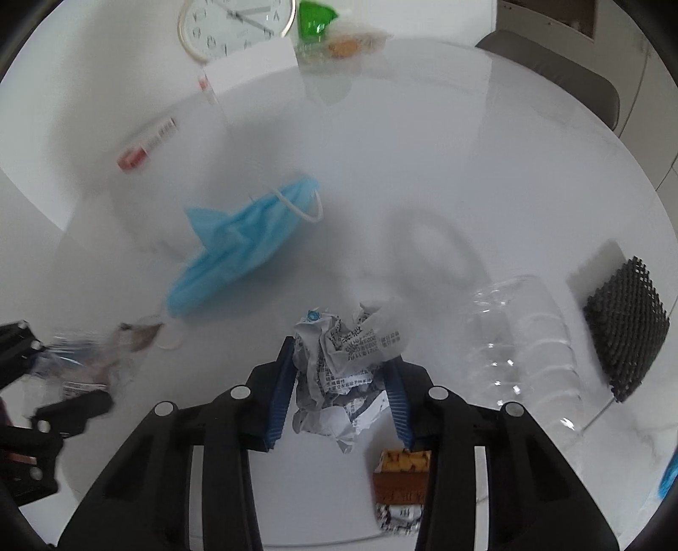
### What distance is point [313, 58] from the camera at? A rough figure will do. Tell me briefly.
Point [313, 58] is at a depth of 40 cm.

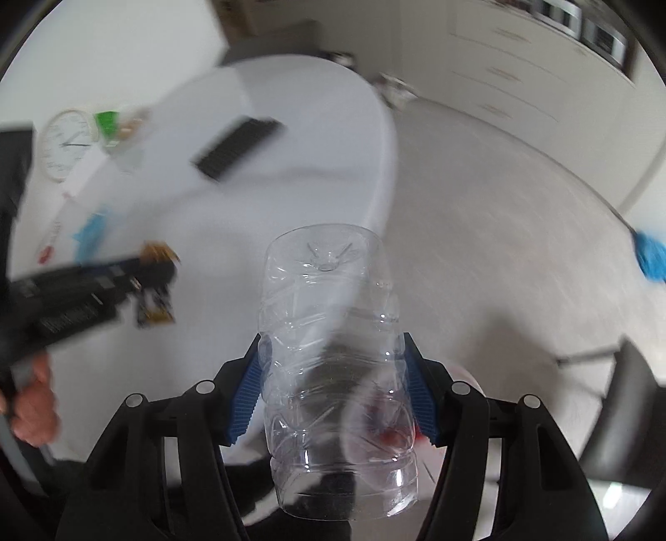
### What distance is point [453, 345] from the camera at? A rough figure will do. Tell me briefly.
Point [453, 345] is at a depth of 87 cm.

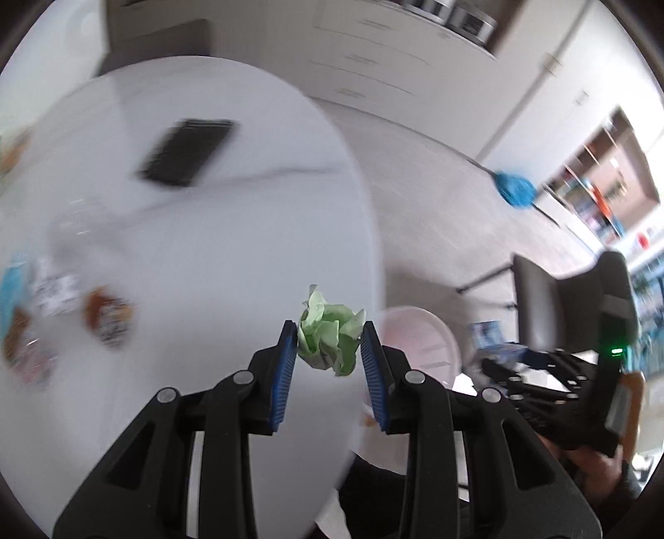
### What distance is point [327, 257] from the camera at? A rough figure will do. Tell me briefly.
Point [327, 257] is at a depth of 27 cm.

